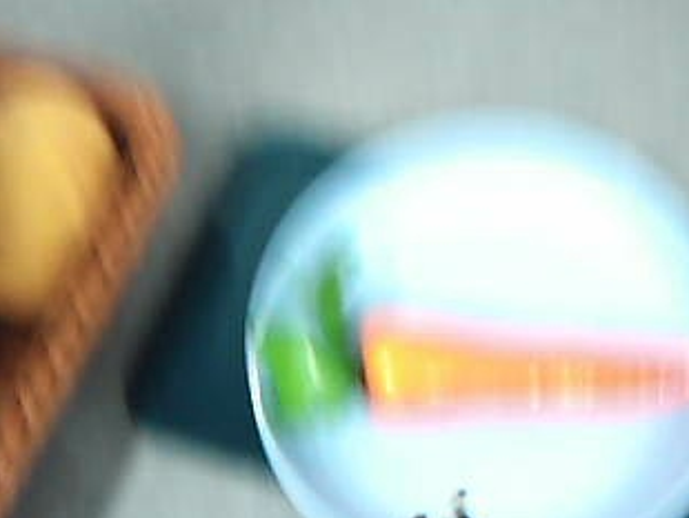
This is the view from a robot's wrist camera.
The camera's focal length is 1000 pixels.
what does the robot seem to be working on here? probably moving toy-like food on or off a plate
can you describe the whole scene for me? a round white plate holds an orange carrot with a green top, and it sits over something flat and dark teal. on the left there's part of a brown woven-looking basket with something yellow in it. the surface underneath is light grey and everything looks blurry.
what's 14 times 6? 84
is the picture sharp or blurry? quite blurry, with overexposed bright areas
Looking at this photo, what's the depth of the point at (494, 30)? approx. 521 mm
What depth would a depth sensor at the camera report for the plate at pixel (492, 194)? approx. 452 mm
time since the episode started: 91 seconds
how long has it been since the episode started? 91 seconds
